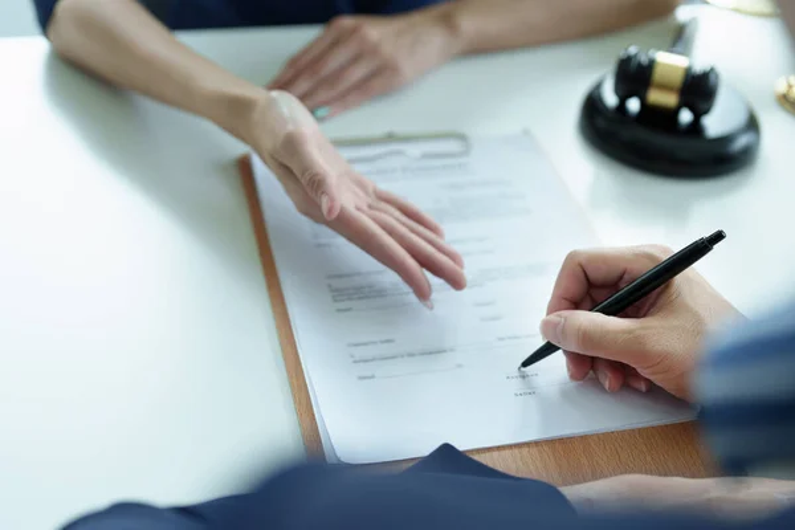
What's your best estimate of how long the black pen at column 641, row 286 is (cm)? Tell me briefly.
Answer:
13.0 cm.
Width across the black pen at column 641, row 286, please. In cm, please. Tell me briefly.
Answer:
About 0.9 cm across.
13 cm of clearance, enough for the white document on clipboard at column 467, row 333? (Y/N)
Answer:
N
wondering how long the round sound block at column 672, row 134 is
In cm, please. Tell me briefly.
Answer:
Estimated 11.8 cm.
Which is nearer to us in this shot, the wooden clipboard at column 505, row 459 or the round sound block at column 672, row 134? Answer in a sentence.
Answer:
That's the wooden clipboard.
